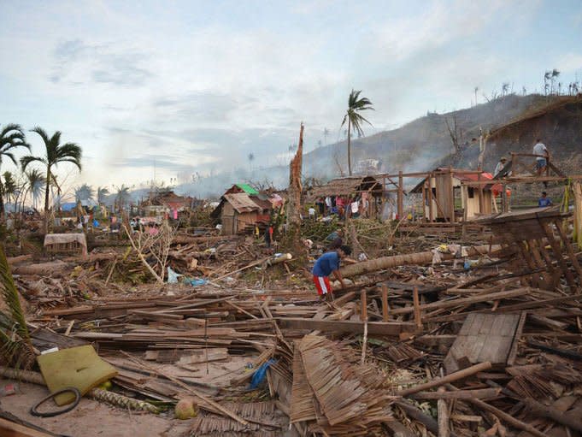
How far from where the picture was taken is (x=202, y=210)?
2828 cm

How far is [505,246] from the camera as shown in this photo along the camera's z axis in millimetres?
6247

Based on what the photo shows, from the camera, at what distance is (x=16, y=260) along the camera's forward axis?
571 inches

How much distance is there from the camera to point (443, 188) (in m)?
18.0

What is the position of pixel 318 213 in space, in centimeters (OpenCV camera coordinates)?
(167, -31, 2347)

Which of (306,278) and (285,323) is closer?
(285,323)

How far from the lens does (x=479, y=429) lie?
3.56 meters

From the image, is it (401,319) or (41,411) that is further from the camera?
(401,319)

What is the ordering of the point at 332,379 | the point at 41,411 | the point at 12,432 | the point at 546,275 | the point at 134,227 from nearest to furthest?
the point at 12,432 → the point at 332,379 → the point at 41,411 → the point at 546,275 → the point at 134,227

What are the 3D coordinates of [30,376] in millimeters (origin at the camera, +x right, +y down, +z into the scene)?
(-3652, 2217, 5510)

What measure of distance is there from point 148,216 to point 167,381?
1049 inches

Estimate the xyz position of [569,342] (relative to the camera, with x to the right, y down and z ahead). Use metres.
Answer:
(3.37, 1.50, 4.60)

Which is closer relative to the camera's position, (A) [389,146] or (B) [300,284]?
(B) [300,284]

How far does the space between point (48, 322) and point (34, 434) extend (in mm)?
6064

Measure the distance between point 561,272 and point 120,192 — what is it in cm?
2870

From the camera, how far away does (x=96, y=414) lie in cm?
480

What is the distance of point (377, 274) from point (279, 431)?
6744 mm

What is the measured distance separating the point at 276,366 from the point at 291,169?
26.0 ft

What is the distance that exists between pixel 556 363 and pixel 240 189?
24.0m

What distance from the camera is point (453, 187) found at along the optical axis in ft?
58.8

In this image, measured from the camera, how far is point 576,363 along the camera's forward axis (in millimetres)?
4062

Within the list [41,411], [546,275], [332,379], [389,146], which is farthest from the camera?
[389,146]

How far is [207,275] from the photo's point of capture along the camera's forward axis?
1397 centimetres
